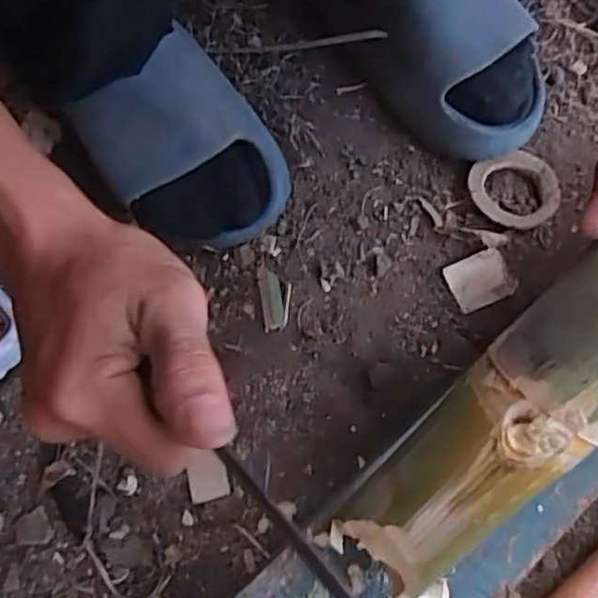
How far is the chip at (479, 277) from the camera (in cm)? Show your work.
Endpoints: (451, 294), (507, 267)
Real span ≈ 4.8 cm
Span in the image = √((507 − 451)² + (294 − 267)²) = 62 px
Focal length ≈ 630 px
Depth = focal length × real span / span in the image = 630 × 4.8 / 62 = 48.8 cm
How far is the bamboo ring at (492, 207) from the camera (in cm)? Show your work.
Endpoints: (467, 190), (560, 190)
Real span ≈ 7.3 cm
Span in the image = 560 − 467 = 93 px
Depth = focal length × real span / span in the image = 630 × 7.3 / 93 = 49.5 cm
